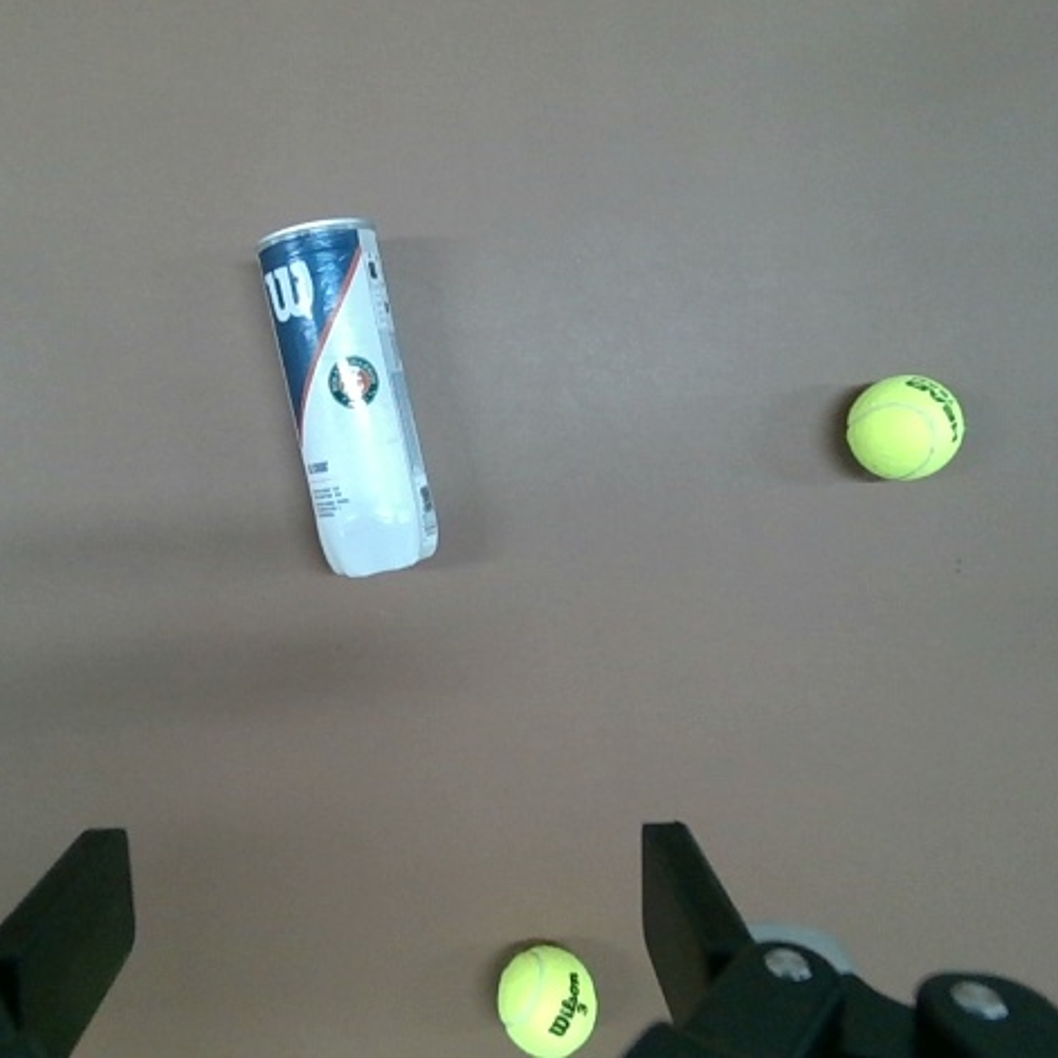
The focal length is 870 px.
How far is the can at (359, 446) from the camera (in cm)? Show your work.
Real size ≈ 20.6 cm
Edges: (312, 224), (385, 569)
Size in the image = √((385 − 312)² + (569 − 224)²) = 353 px
Distance = focal length × real size ÷ size in the image = 870 × 20.6 ÷ 353 = 50.8 cm
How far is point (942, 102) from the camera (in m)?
0.559
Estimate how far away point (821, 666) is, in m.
0.604
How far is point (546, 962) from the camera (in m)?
0.593
